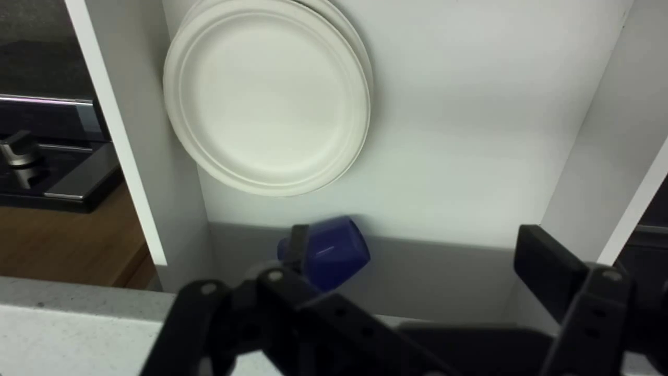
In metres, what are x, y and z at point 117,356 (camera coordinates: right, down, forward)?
(-0.184, 0.142, 0.324)

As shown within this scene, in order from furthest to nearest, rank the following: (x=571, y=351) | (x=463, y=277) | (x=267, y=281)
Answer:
1. (x=463, y=277)
2. (x=267, y=281)
3. (x=571, y=351)

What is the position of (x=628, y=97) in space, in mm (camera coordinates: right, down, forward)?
(210, -65, 274)

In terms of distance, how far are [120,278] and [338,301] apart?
0.336 meters

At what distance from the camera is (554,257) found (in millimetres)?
131

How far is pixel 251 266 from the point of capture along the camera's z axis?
18.14 inches

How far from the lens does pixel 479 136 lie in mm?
347

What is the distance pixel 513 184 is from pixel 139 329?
353 mm

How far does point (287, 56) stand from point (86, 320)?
0.859ft

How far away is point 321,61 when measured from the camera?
0.304m

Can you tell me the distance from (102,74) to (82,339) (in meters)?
0.215

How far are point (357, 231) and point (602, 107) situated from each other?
0.243 meters

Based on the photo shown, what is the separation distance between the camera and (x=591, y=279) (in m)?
0.112

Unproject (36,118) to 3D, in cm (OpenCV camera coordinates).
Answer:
(-42.3, -10.0, 54.4)

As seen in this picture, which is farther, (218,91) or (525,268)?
(218,91)

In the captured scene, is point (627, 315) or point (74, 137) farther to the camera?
point (74, 137)

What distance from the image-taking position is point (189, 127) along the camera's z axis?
336mm

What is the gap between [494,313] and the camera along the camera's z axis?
47.9 centimetres

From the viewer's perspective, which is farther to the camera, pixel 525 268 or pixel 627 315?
pixel 525 268

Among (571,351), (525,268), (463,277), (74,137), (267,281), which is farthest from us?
(74,137)

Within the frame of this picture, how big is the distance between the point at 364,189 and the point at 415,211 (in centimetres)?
5.9

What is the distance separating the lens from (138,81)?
29.0 centimetres

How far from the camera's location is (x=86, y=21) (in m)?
0.238
